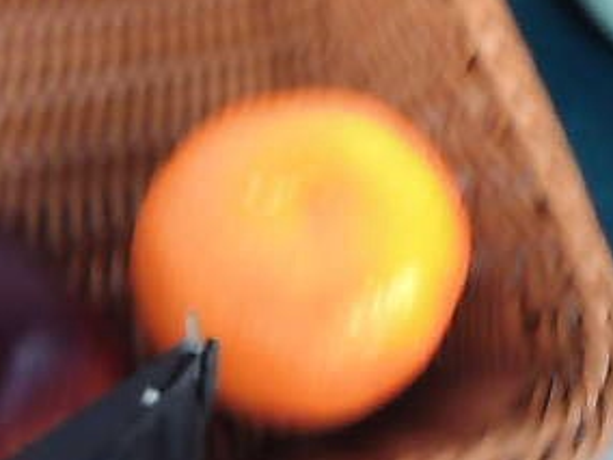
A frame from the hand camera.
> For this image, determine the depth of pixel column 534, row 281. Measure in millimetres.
around 232 mm
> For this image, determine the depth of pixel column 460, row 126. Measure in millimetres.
around 251 mm
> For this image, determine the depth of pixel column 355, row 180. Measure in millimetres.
around 218 mm
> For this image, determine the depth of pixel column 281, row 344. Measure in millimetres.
around 210 mm
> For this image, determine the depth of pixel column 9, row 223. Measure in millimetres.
around 275 mm
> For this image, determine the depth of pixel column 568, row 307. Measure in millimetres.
around 222 mm
